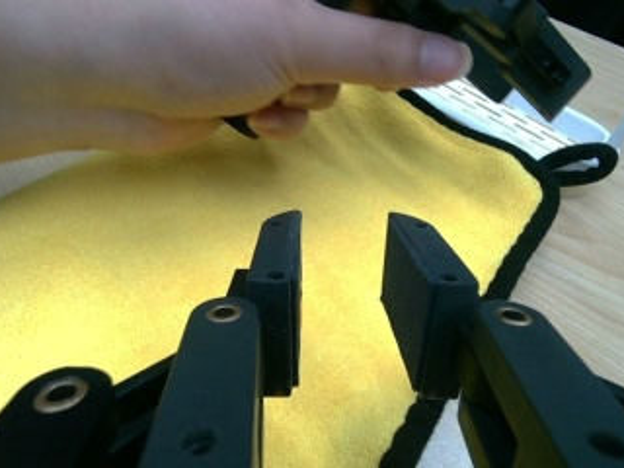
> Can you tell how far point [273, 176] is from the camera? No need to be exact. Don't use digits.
twenty-three centimetres
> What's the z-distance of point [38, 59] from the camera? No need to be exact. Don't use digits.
thirteen centimetres
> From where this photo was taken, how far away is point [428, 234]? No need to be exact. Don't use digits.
ten centimetres
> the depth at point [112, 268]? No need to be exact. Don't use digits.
seventeen centimetres
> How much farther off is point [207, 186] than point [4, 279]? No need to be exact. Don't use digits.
five centimetres
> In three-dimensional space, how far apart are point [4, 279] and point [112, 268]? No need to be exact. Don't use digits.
four centimetres
